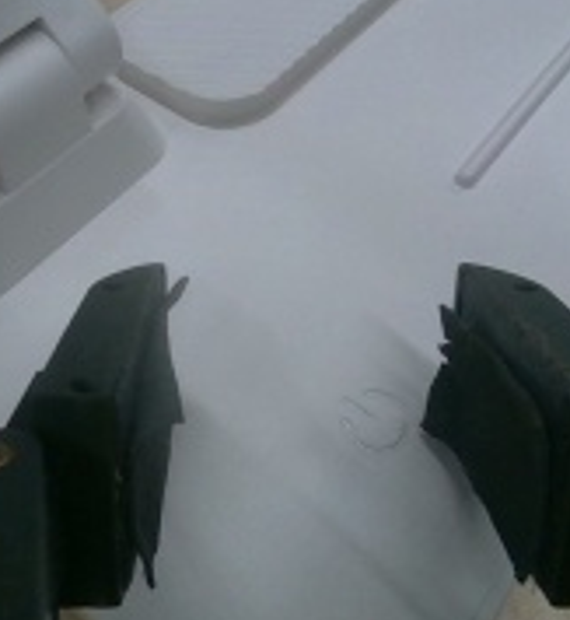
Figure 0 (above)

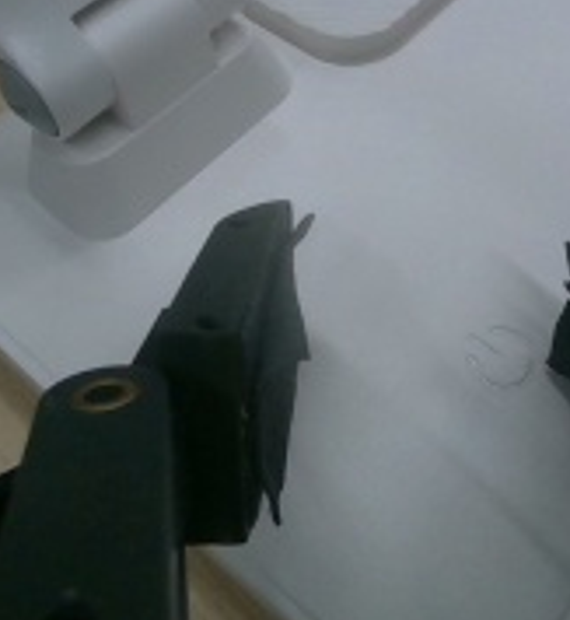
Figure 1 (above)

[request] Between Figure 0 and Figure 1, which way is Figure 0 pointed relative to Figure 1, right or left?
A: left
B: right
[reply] B
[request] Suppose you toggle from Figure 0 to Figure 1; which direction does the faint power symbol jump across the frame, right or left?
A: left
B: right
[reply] B
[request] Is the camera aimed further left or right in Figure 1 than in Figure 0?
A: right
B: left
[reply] B
